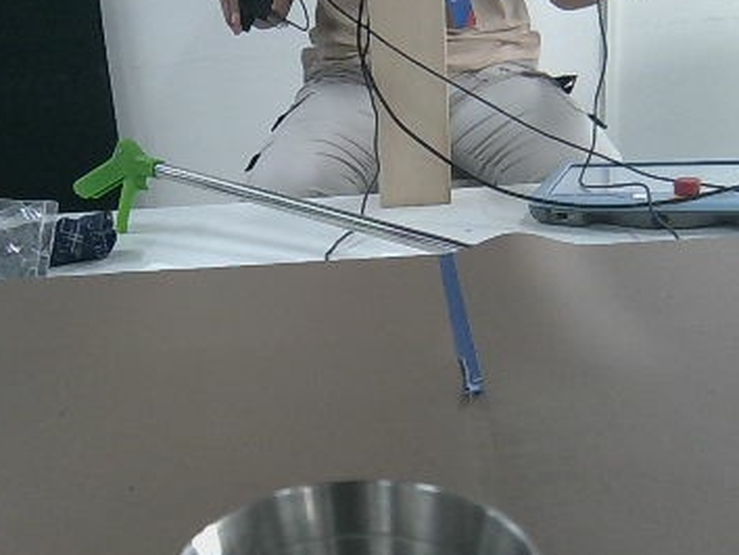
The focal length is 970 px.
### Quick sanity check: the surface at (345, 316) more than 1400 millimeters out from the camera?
no

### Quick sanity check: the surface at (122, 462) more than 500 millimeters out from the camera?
no

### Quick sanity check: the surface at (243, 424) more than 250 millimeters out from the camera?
yes

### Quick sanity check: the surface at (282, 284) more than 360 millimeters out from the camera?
yes

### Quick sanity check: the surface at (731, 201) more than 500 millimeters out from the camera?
yes

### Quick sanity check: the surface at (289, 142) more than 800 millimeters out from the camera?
yes

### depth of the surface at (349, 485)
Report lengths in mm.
approx. 144 millimeters

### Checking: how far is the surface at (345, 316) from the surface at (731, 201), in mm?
approx. 645 millimeters

